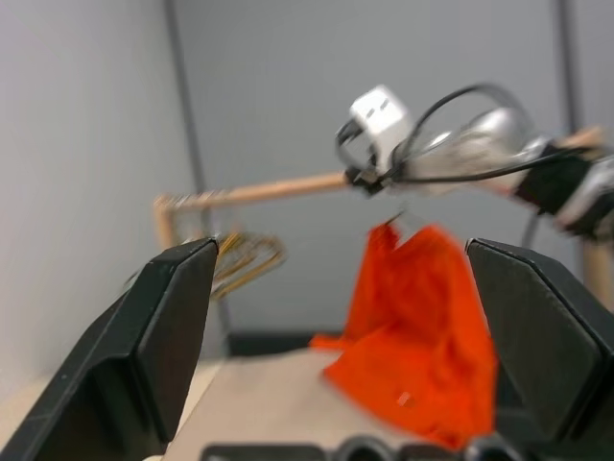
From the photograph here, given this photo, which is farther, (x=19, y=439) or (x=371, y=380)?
(x=371, y=380)

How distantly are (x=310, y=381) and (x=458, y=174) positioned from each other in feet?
1.263

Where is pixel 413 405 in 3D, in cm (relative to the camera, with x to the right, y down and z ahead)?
(13.5, 21.9, 47.1)

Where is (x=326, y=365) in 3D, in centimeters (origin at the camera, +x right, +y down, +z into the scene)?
(3.4, 21.8, 61.6)

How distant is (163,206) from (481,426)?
0.600 m

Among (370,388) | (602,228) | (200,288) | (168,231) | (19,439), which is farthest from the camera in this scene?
(168,231)

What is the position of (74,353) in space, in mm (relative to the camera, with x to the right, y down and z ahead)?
(-38, 20, 62)

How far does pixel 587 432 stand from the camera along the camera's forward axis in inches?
2.54

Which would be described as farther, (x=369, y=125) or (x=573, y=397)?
(x=369, y=125)

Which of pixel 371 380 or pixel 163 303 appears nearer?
pixel 163 303

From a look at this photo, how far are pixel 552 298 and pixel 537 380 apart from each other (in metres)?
0.018

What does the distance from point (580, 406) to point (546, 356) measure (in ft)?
0.033

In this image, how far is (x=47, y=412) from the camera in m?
0.055

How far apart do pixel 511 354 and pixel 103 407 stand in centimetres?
8.4

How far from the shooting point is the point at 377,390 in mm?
514

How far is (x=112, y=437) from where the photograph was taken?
2.49 inches

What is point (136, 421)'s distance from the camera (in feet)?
0.220

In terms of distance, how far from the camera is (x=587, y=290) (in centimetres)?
7.2

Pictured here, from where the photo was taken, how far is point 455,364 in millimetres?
500

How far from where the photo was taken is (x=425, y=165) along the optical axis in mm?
389

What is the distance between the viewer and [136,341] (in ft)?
0.204

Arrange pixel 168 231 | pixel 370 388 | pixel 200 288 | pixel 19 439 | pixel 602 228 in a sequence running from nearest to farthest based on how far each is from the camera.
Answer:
pixel 19 439 → pixel 200 288 → pixel 602 228 → pixel 370 388 → pixel 168 231
